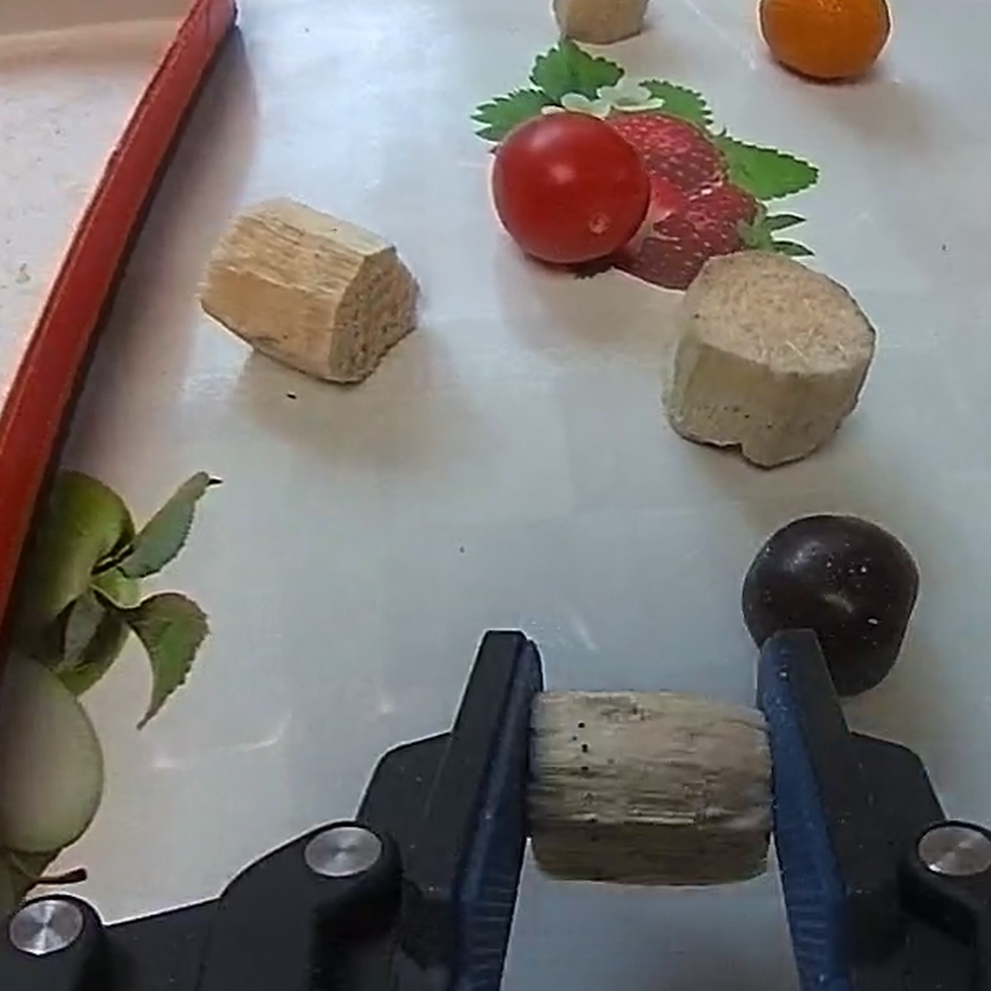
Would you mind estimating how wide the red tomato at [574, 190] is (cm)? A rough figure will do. Roughly 3 centimetres.
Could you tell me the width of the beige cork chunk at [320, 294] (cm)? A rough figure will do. 3 centimetres wide.
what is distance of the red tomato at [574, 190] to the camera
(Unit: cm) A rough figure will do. 19 centimetres, roughly.
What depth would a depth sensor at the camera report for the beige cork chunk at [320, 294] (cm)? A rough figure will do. It's roughly 17 centimetres from the lens.
